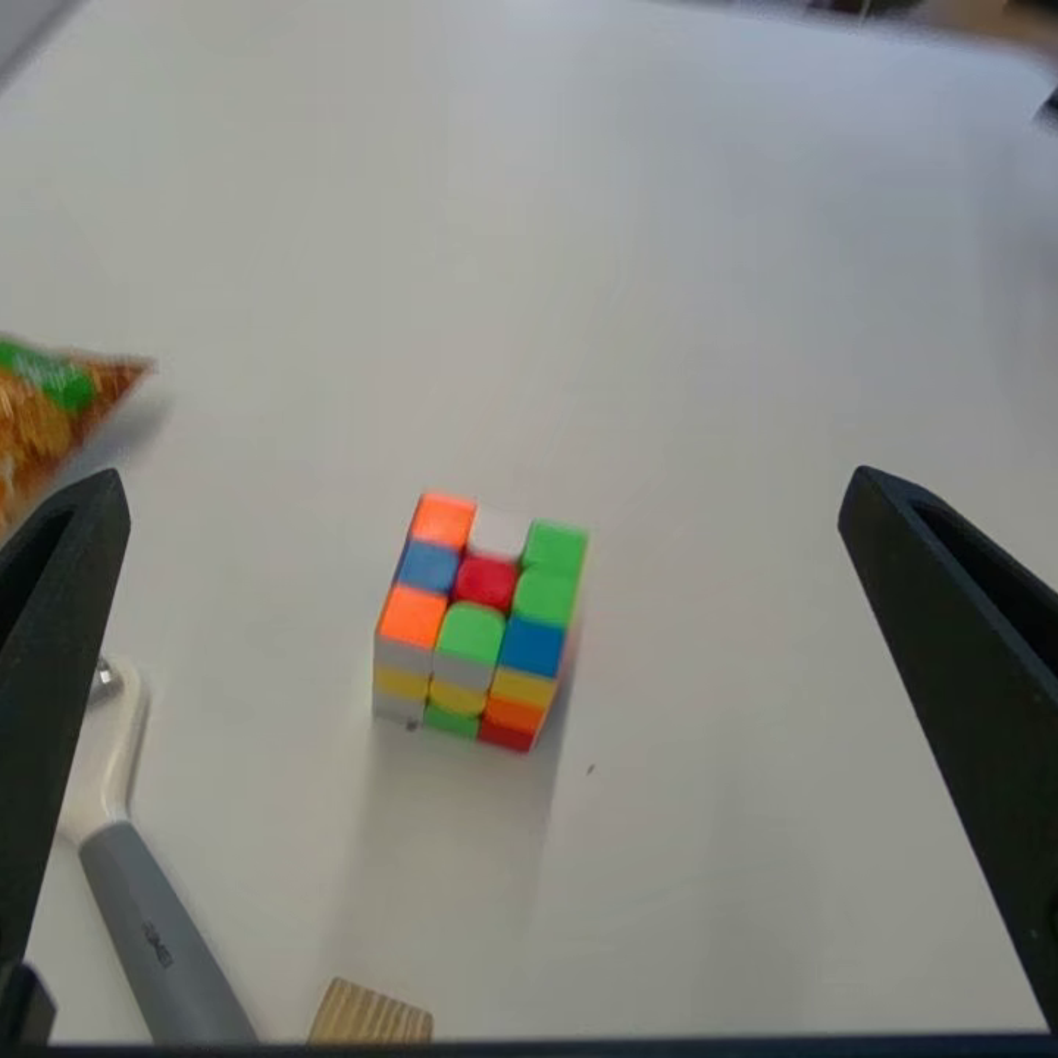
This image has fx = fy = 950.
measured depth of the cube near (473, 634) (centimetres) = 28
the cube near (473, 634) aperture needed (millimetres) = 56
